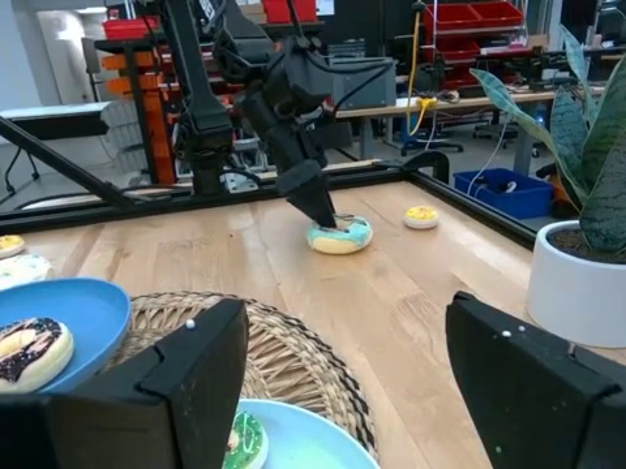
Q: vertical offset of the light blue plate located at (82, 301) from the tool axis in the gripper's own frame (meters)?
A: Down: 0.146 metres
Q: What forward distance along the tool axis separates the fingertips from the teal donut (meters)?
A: 0.388 metres
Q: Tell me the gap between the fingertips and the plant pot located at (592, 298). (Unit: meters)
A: 0.305 metres
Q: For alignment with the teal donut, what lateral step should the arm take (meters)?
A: Right: 0.044 metres
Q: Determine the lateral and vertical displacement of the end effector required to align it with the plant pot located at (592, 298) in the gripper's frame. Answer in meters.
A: Right: 0.211 metres and down: 0.103 metres
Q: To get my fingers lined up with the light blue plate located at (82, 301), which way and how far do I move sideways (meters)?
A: Left: 0.231 metres
